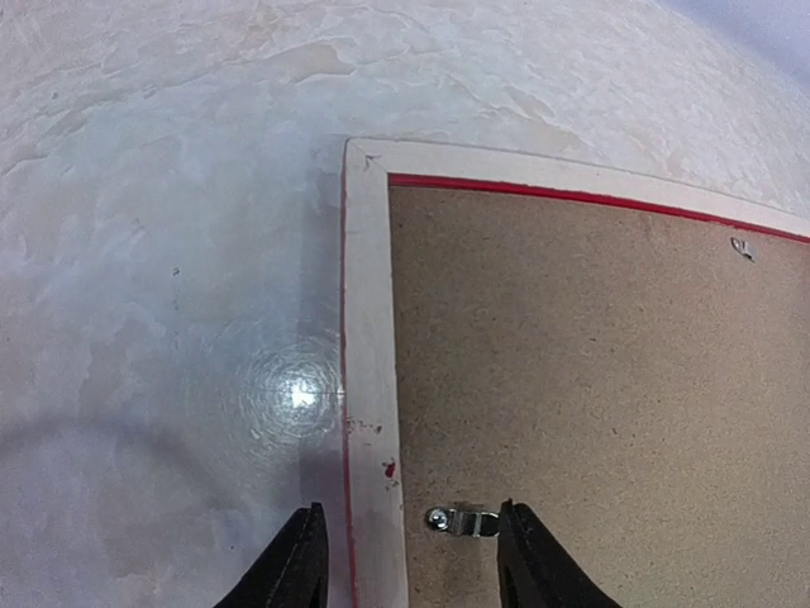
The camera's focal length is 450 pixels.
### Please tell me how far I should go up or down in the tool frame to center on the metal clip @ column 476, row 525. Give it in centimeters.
3.5 cm down.

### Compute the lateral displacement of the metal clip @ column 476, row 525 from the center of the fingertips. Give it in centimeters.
2.2 cm to the right.

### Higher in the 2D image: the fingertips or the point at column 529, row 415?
The point at column 529, row 415.

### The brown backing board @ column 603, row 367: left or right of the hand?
Right.

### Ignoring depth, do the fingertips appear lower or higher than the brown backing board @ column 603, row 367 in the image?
Lower.

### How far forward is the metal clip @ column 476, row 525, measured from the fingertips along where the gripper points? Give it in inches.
1.0 in.

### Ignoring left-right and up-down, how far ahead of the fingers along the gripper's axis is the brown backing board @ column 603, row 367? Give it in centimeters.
7.4 cm.

